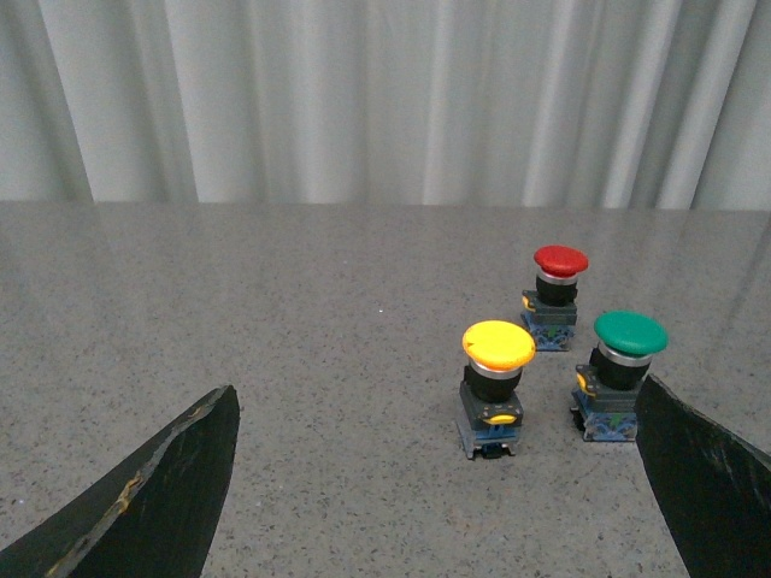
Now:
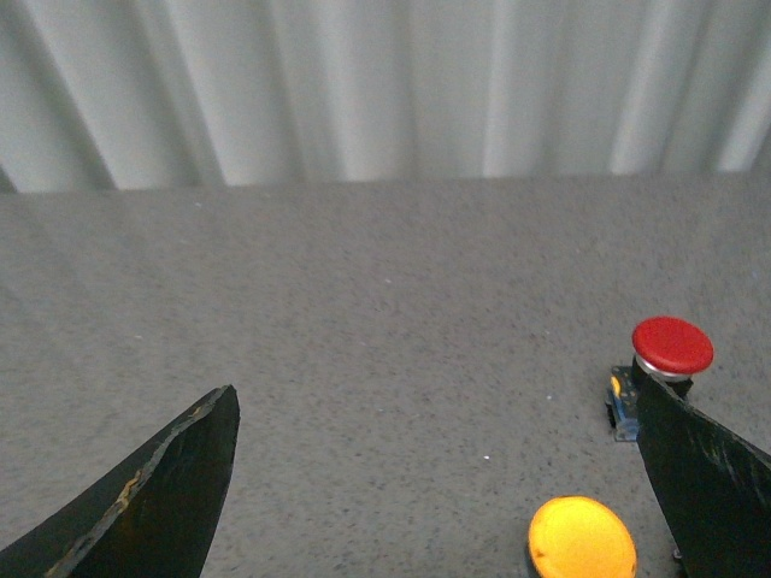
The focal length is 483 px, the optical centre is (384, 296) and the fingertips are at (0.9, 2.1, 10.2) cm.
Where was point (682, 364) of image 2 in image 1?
[569, 268]
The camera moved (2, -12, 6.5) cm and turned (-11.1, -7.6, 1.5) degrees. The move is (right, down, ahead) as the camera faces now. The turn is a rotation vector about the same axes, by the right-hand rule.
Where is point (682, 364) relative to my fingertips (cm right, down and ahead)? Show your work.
Same point in image 1: (569, 268)
Lens distortion: small
Corrected for the turn = (569, 268) rotated by (11.1, 7.6, -1.5) degrees = (653, 160)
Shift in y = 160 - 364 = -204 px
Pixels from centre = 160 - 296 = -136 px
Depth = (focal length * move down - pixels from centre * move ahead) / shift = (483 * (-12) - (-136) * 6.5) / (-204) = (-5796 - (-884)) / (-204) = -4912 / (-204) = 24.1 cm
Right of the camera = (x - centre x) * depth / focal length = (682 - 384) * 24.1 / 483 = 14.9 cm
Down from the camera = (y - centre y) * depth / focal length = (364 - 296) * 24.1 / 483 = 3.4 cm
Offset = (right, down, depth) - fingertips = (14.9, 3.4, 24.1) - (0.9, 2.1, 10.2) = (14.0, 1.3, 13.9) cm
Between the fingers? no
